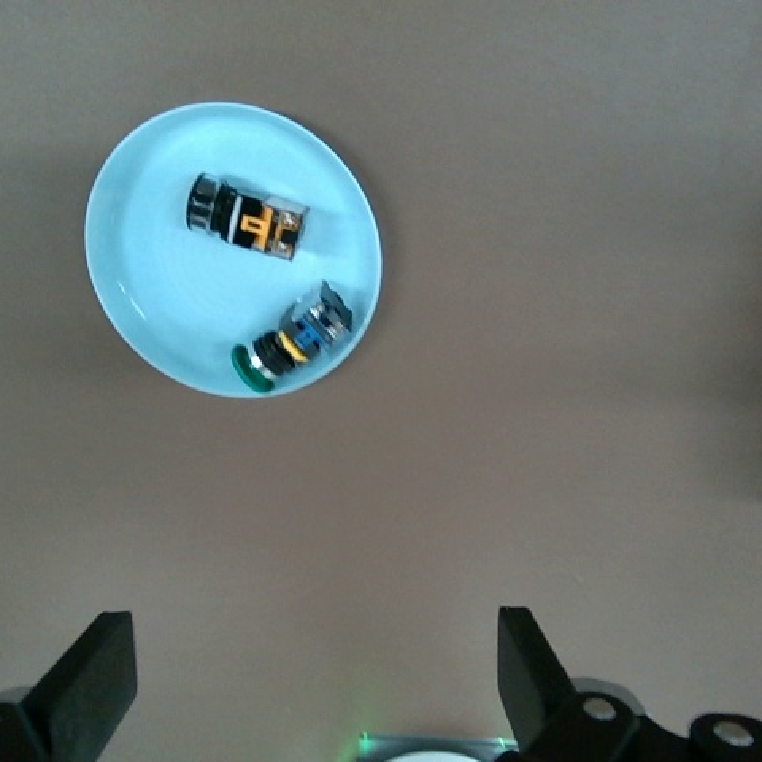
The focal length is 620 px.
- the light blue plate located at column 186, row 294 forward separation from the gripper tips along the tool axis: 26 cm
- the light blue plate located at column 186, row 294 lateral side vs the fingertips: Left
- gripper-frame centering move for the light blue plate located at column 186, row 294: Left 11 cm and up 10 cm
